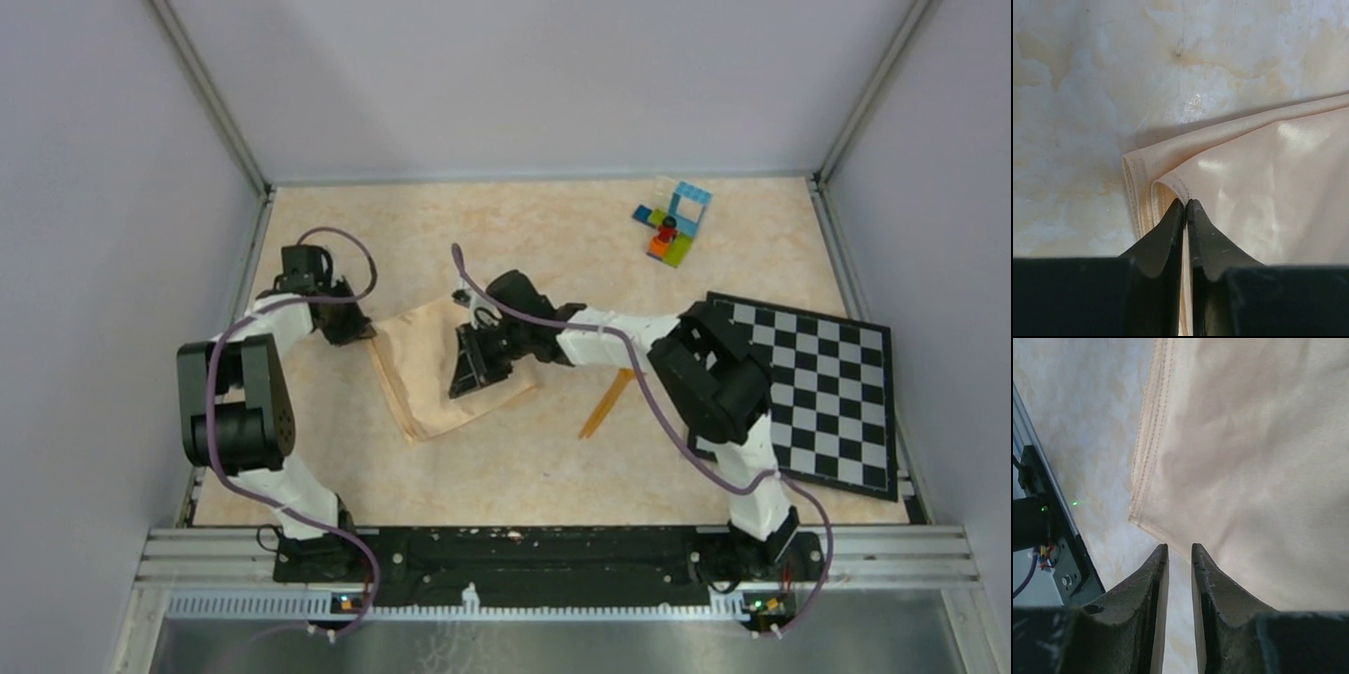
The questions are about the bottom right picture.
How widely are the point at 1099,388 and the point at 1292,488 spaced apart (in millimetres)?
194

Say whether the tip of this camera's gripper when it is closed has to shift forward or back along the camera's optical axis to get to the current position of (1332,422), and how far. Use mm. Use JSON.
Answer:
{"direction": "back", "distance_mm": 20}

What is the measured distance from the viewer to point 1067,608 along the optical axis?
0.035m

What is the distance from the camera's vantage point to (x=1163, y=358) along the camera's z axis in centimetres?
19.8

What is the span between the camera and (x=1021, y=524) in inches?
13.73

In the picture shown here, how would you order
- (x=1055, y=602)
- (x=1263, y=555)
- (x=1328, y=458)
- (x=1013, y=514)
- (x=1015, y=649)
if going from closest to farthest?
(x=1015, y=649) < (x=1328, y=458) < (x=1263, y=555) < (x=1013, y=514) < (x=1055, y=602)

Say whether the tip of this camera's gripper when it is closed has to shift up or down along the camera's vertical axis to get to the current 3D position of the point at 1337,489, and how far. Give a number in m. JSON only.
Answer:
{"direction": "up", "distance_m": 0.028}

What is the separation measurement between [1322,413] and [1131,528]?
18.1 centimetres

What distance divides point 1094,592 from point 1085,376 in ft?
0.727

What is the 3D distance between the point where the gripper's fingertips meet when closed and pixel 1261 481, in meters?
0.056

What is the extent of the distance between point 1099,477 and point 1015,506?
0.135 metres

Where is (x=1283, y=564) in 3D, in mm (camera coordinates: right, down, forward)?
(54, 31, 159)

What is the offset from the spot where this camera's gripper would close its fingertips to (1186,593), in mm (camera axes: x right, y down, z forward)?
(4, 44, 75)

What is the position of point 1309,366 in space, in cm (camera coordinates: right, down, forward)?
(5.7, -6.1, 13.2)

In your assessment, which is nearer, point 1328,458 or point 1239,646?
point 1239,646

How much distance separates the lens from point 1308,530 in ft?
0.477

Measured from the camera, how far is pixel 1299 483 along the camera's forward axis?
0.144 metres

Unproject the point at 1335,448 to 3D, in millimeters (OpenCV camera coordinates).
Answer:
(67, -25, 130)

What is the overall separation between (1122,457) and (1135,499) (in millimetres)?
38

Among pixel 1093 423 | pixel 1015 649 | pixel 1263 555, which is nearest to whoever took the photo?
pixel 1015 649

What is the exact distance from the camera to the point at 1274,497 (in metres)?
0.156

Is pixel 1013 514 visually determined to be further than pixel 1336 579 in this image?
Yes

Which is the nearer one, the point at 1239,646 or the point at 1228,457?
the point at 1239,646

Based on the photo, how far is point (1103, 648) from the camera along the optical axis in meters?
0.043

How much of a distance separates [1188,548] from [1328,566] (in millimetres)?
97

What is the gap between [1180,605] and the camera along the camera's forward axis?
0.232 meters

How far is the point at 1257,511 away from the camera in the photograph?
16.5cm
